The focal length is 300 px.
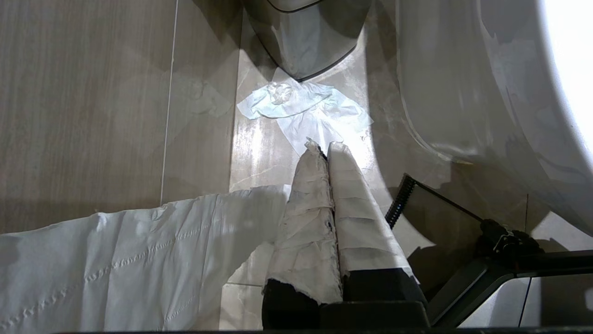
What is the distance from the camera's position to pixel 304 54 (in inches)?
18.87

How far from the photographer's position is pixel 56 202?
0.693ft

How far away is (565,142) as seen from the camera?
0.687 feet

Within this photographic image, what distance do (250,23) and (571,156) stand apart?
0.552 metres

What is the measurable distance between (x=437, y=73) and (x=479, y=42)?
190 mm

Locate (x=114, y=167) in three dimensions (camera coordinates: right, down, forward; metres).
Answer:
(-0.161, -0.003, 0.268)

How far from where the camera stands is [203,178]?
48.6 cm

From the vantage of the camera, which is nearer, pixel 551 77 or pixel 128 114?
pixel 551 77

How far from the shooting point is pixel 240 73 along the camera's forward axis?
2.018ft

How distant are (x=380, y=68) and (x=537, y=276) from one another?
0.445 metres

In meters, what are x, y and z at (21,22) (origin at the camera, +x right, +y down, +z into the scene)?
(-0.154, -0.083, 0.171)

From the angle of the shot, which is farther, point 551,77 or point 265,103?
point 265,103

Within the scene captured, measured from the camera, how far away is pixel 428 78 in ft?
1.643

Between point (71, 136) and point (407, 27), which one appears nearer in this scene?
point (71, 136)

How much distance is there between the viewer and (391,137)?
61.4 cm

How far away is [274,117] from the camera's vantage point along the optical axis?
24.24 inches

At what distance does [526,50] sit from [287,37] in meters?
0.275

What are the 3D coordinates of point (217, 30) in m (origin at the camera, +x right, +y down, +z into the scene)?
(-0.124, -0.219, 0.473)

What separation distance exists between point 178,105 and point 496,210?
0.614 m

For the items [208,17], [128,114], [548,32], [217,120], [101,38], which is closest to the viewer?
[548,32]

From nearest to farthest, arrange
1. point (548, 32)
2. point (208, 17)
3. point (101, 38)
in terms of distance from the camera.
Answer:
1. point (548, 32)
2. point (101, 38)
3. point (208, 17)

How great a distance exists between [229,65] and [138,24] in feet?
0.957

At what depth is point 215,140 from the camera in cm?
52.5
